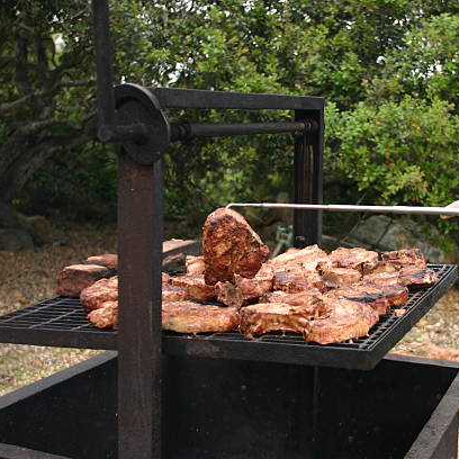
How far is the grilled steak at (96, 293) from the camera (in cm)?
206.2
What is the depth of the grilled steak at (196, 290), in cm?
222.1
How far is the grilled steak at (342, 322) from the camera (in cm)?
188.6
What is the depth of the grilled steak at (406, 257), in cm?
270.3
